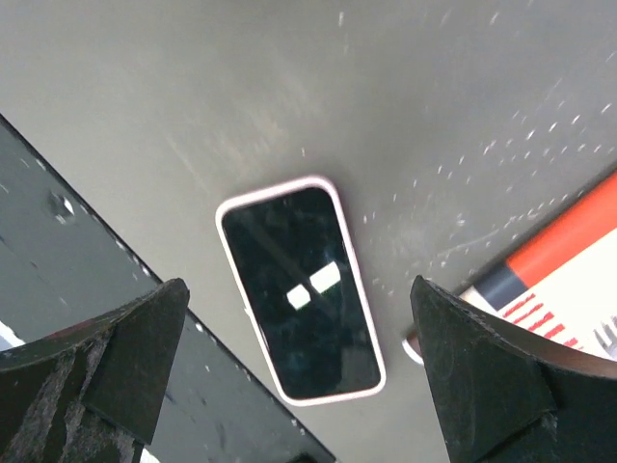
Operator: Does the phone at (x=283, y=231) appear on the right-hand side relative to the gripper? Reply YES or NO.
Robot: NO.
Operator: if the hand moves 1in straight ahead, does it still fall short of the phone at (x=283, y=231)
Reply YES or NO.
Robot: YES.
